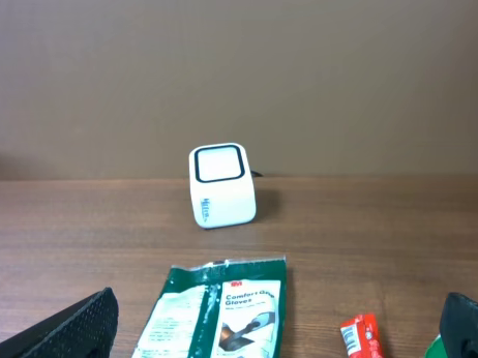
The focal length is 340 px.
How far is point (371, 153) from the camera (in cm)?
60.5
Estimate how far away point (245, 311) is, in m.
0.313
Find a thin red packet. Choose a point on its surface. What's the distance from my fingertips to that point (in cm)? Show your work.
Where the fingertips would meet: at (278, 308), depth ≈ 9.5 cm
Thin red packet: at (359, 330), depth ≈ 28.7 cm
Forward = object depth − fingertip depth = 28.7 − 9.5 = 19.2 cm
Right of the fingertips ≈ 6.9 cm
Down from the fingertips ≈ 9.0 cm
Straight-line distance = √(forward² + right² + down²) = √(19.2² + 6.9² + 9.0²) = 22.3 cm
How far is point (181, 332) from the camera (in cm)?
30.1
